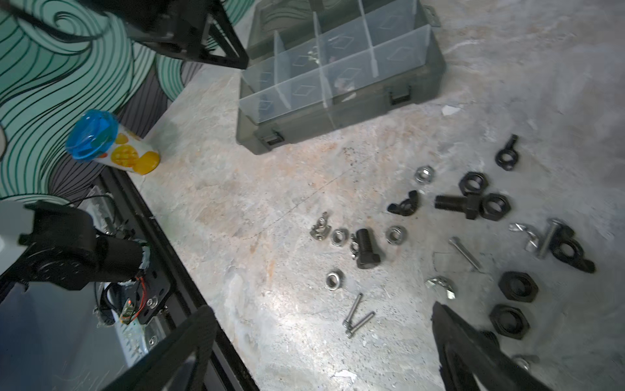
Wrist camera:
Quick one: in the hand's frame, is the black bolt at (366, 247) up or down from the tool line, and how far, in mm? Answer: down: 77
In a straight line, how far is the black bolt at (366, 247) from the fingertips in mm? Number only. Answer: 169
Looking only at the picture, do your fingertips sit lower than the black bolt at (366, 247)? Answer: yes
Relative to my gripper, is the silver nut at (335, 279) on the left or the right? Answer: right
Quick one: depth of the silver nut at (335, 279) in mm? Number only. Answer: 268
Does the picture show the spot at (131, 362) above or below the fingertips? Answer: below
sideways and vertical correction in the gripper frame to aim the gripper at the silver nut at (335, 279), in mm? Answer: right: 20, then down: 119
